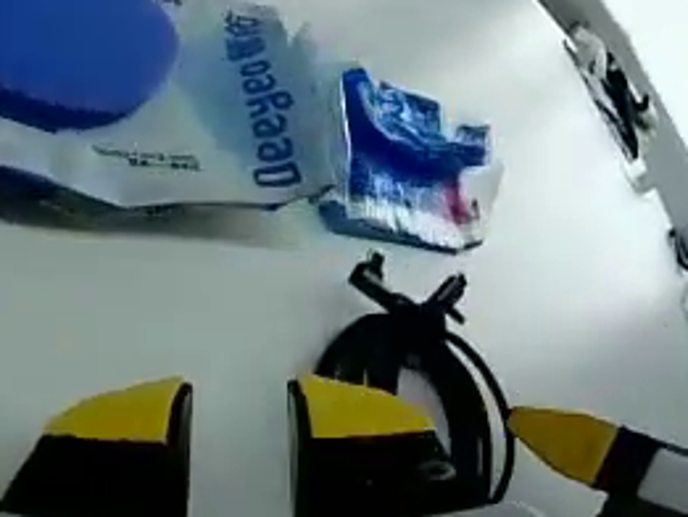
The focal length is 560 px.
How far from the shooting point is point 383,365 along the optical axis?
8.09 inches

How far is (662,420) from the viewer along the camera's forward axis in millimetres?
579

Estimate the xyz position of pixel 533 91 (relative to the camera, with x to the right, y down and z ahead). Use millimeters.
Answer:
(254, -204, 674)

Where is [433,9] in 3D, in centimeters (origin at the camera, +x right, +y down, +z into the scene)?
(9.2, -23.1, 48.9)

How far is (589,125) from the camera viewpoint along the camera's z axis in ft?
3.082

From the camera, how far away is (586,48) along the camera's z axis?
4.843ft

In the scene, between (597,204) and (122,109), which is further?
(597,204)

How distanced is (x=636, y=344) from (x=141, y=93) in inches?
23.75

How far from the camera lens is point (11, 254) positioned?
0.124 meters

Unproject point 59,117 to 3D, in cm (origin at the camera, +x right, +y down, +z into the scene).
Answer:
(-7.9, -3.8, 13.7)

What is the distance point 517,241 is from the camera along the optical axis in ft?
1.274

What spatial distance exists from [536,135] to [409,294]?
0.390 meters

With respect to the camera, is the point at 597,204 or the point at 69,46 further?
the point at 597,204

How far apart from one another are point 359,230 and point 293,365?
0.075 m

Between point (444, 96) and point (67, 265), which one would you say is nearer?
point (67, 265)

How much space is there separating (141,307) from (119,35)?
9.0 centimetres

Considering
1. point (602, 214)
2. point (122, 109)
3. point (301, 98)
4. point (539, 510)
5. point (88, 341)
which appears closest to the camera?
point (88, 341)

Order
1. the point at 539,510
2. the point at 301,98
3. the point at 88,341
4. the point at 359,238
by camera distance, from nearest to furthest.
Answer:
the point at 88,341, the point at 301,98, the point at 359,238, the point at 539,510

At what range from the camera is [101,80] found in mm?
150

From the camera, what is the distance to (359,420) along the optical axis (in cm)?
9.1

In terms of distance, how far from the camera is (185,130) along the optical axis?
174 millimetres

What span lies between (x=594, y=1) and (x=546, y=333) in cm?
262.5

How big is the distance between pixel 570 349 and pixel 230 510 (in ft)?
1.045
